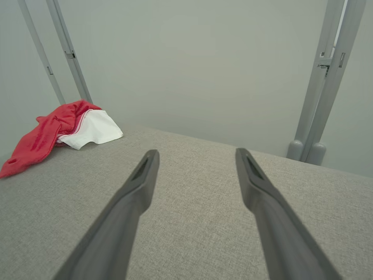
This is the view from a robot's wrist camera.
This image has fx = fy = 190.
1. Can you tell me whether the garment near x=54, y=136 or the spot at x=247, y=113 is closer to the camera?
The garment near x=54, y=136, by the look of it.
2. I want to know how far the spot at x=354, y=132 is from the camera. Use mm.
I'd say 481 mm.
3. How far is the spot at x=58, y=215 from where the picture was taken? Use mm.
Somewhere near 253 mm.
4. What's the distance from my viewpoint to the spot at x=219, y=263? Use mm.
Roughly 183 mm from the viewpoint.
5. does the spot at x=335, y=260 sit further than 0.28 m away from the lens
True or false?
False
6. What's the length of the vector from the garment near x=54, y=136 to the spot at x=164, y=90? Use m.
The distance is about 0.41 m.
